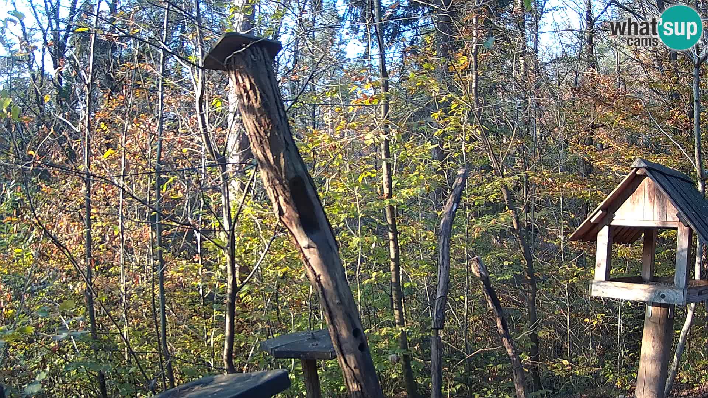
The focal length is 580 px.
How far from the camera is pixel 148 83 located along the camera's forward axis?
588cm

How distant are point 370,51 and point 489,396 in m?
4.38

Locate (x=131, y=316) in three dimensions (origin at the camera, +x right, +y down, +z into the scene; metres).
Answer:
(-2.25, 1.19, 5.86)

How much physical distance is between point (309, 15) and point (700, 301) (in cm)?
345

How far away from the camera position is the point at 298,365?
6.25m

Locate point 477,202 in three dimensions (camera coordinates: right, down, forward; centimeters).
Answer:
(148, 4, 694)

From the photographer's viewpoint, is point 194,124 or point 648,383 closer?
point 648,383

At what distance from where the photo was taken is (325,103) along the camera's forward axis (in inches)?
195

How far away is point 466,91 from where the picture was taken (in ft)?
22.8

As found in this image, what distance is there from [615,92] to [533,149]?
125 centimetres

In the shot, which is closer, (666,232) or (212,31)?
(212,31)

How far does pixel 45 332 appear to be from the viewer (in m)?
5.60

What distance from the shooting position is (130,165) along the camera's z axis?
237 inches

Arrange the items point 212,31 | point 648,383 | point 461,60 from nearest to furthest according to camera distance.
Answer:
point 212,31
point 648,383
point 461,60

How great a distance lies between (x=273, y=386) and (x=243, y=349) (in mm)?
3778

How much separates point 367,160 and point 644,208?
148 inches

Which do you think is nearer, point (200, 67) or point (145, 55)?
point (200, 67)

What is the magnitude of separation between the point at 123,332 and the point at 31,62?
2.67m

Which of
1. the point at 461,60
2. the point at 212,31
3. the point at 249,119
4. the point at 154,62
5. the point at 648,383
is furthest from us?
the point at 461,60

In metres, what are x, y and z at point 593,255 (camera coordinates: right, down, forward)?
(3.11, 0.74, 7.53)

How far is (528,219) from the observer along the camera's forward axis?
762cm

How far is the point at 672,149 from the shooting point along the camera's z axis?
721cm

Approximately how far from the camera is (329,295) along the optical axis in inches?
123
